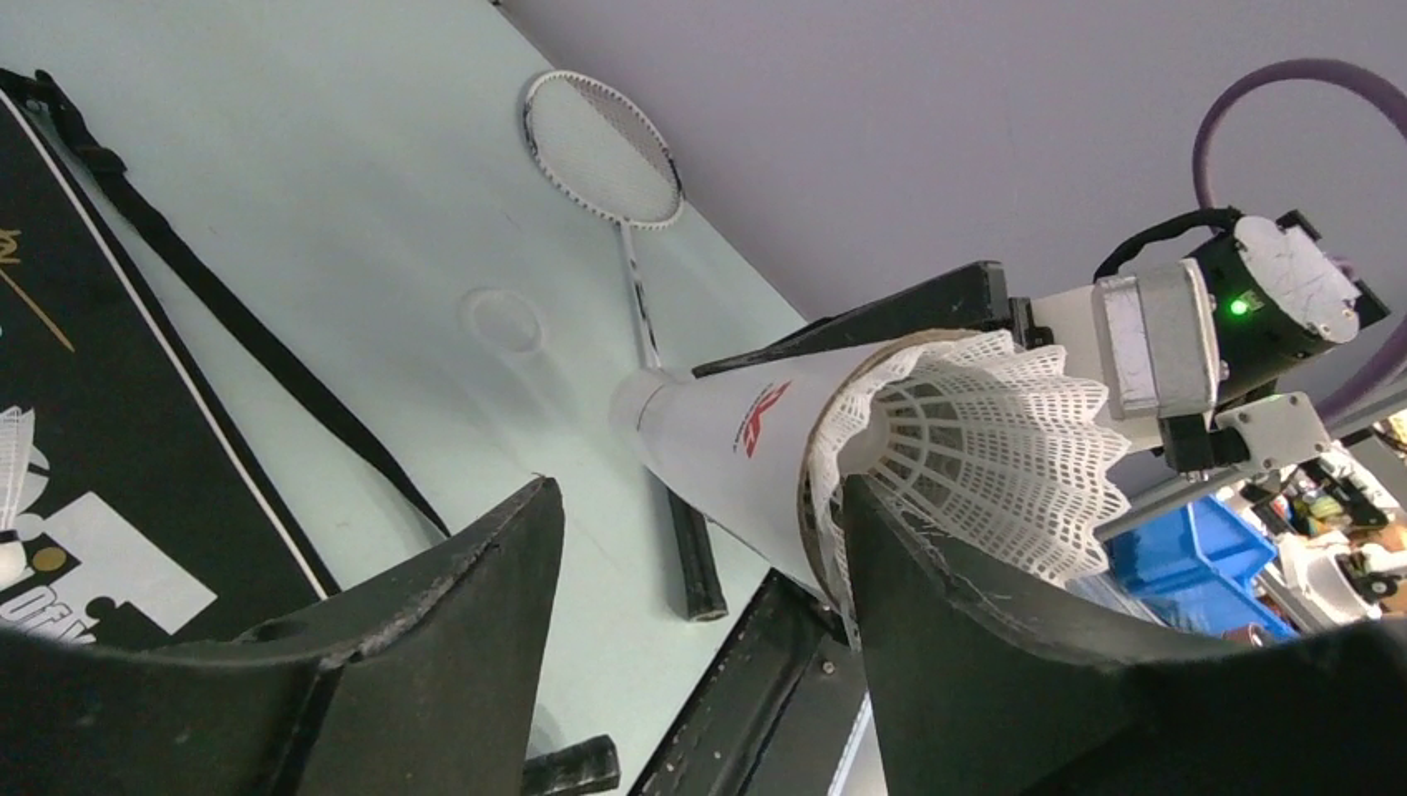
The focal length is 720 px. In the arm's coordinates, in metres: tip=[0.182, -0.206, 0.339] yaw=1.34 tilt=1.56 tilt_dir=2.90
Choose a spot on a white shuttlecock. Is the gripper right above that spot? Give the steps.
White shuttlecock: at (984, 451)
Going straight down, the gripper lands at: (363, 772)
Gap right in the picture: about 0.059 m
Gap up in the picture: about 0.013 m
Picture right, in the arm's axes = (cos(yaw), sin(yaw)) = (cos(1.34), sin(1.34)) = (0.229, 0.973)
Picture up, in the arm's axes = (-sin(yaw), cos(yaw)) = (-0.973, 0.229)
Move = gap right * picture right + gap up * picture up = 0.059 * (0.229, 0.973) + 0.013 * (-0.973, 0.229) = (0.001, 0.060) m
Goal = tip + move = (0.182, -0.206) + (0.001, 0.060) = (0.183, -0.146) m
Distance to move = sqrt(0.001^2 + 0.060^2) = 0.060 m
Lined up (within 0.02 m)? 0.060 >= 0.02, so no
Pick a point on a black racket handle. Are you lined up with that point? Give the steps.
Black racket handle: at (705, 606)
Going straight down, the gripper lands at: (363, 772)
Gap right in the picture: about 0.204 m
Gap up in the picture: about 0.130 m
Picture right, in the arm's axes = (cos(yaw), sin(yaw)) = (cos(1.34), sin(1.34)) = (0.229, 0.973)
Picture up, in the arm's axes = (-sin(yaw), cos(yaw)) = (-0.973, 0.229)
Move = gap right * picture right + gap up * picture up = 0.204 * (0.229, 0.973) + 0.130 * (-0.973, 0.229) = (-0.080, 0.228) m
Goal = tip + move = (0.182, -0.206) + (-0.080, 0.228) = (0.102, 0.022) m
Distance to move = sqrt((-0.080)^2 + 0.228^2) = 0.242 m
Lined up (within 0.02 m)? 0.242 >= 0.02, so no
